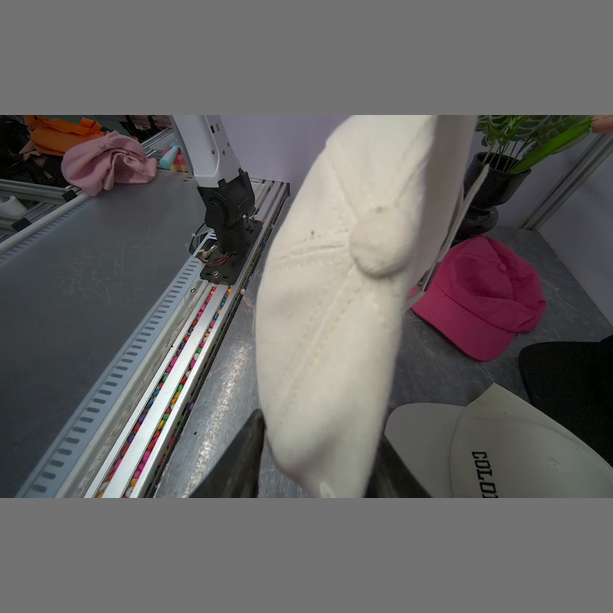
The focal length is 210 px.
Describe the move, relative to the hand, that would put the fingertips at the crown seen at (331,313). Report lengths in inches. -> 0.2 in to the right, 2.3 in up, 0.4 in back
